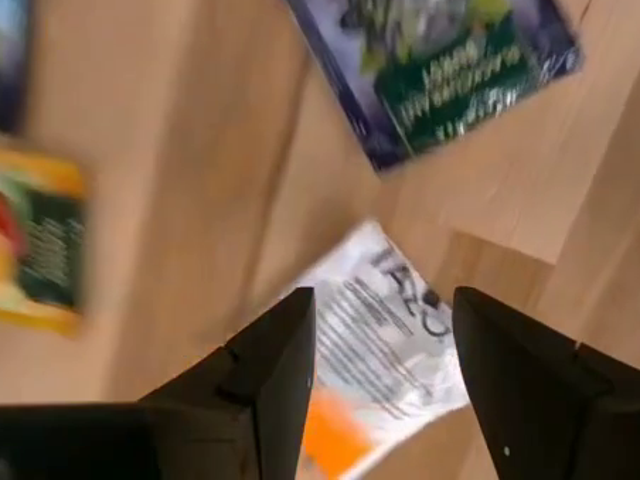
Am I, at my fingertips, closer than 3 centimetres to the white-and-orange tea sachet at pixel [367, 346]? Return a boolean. False
